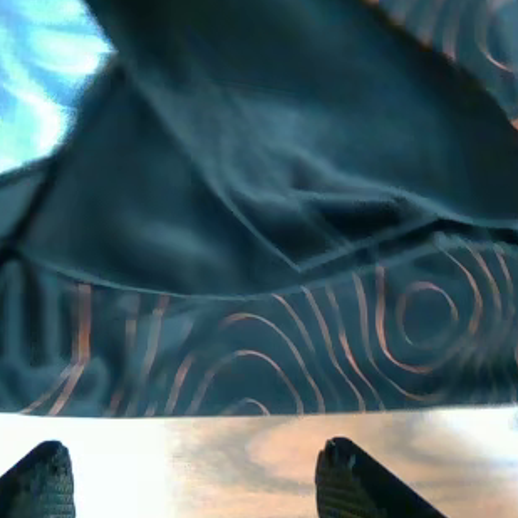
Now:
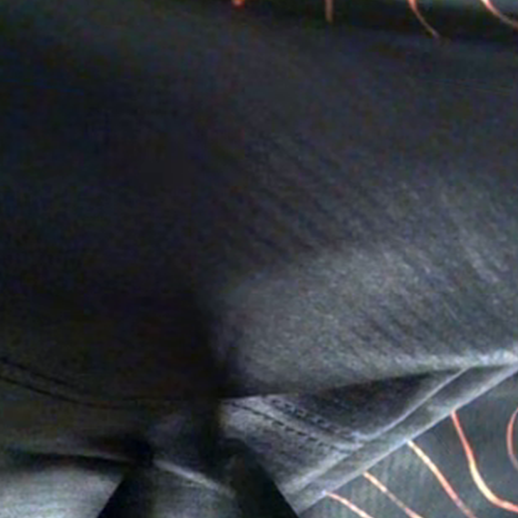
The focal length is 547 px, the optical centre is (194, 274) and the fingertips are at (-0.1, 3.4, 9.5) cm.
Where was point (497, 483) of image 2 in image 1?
[389, 336]
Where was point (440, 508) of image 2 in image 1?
[358, 339]
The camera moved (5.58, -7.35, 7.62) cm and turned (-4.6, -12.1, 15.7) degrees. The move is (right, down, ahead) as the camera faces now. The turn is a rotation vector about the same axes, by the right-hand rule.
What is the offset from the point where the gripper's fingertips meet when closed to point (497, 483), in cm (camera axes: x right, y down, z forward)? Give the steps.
In image 1: (389, 336)
Lens distortion: small
With the camera's turn undone = (389, 336) rotated by (4.6, 12.1, -15.7) degrees = (535, 219)
Parallax in y = 219 - 483 = -264 px
Pixels from centre = 219 - 274 = -55 px
Depth = (focal length * move down - pixels from centre * move ahead) / parallax = (547 * (-7.35) - (-55) * 7.62) / (-264) = (-4020.45 - (-419.1)) / (-264) = -3601.35 / (-264) = 13.6 cm
Right of the camera = (x - centre x) * depth / focal length = (497 - 194) * 13.6 / 547 = 7.5 cm
Down from the camera = (y - centre y) * depth / focal length = (483 - 274) * 13.6 / 547 = 5.2 cm
From the fingertips = (right, down, depth) - fingertips = (7.5, 5.2, 13.6) - (-0.1, 3.4, 9.5) = (7.6, 1.8, 4.1) cm
Is that point where the fingertips would close? no
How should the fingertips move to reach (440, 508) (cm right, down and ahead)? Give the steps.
In image 1: (358, 339)
Lens distortion: small
With the camera's turn undone = (358, 339) rotated by (4.6, 12.1, -15.7) degrees = (499, 231)
Parallax in y = 231 - 508 = -277 px
Pixels from centre = 231 - 274 = -43 px
Depth = (focal length * move down - pixels from centre * move ahead) / parallax = (547 * (-7.35) - (-43) * 7.62) / (-277) = (-4020.45 - (-327.66)) / (-277) = -3692.79 / (-277) = 13.3 cm
Right of the camera: about 6.1 cm
Down from the camera: about 5.8 cm
From the fingertips = (right, down, depth) - fingertips = (6.1, 5.8, 13.3) - (-0.1, 3.4, 9.5) = (6.2, 2.4, 3.8) cm
Is that point where the fingertips would close? no
